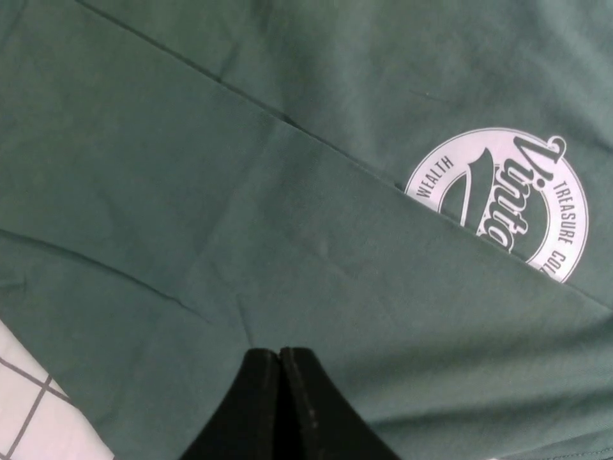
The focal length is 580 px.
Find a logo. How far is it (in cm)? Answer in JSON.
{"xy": [495, 179], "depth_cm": 26.9}
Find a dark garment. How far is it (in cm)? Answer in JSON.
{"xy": [175, 218], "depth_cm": 28.0}
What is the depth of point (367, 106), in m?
0.275
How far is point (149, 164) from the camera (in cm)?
28.5
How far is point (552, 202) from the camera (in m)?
0.266
